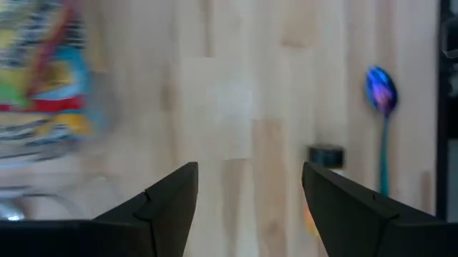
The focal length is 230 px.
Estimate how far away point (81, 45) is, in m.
0.224
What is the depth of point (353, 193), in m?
0.074
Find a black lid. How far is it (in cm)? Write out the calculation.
Position in the image: (326, 154)
Edges: (308, 156), (343, 156)
Apparent size = 343 - 308 = 35 px
Actual size ~ 4.0 cm
Distance = focal length * actual size / apparent size = 230 * 4.0 / 35 = 26.3 cm
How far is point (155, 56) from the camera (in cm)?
27.9
